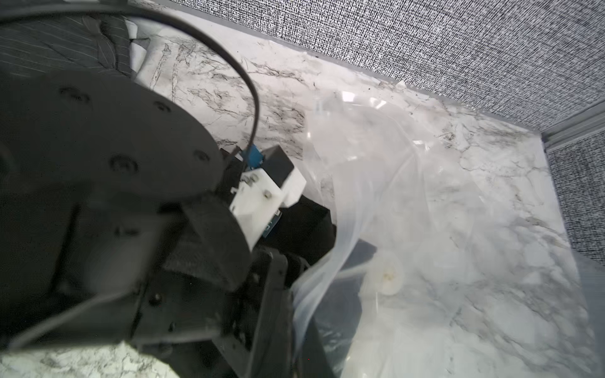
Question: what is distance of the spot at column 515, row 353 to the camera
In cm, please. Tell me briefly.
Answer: Maybe 29.4 cm.

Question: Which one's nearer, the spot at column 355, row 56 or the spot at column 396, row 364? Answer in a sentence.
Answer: The closer one is the spot at column 396, row 364.

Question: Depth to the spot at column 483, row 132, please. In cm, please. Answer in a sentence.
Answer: The camera is 44.2 cm from the spot at column 483, row 132.

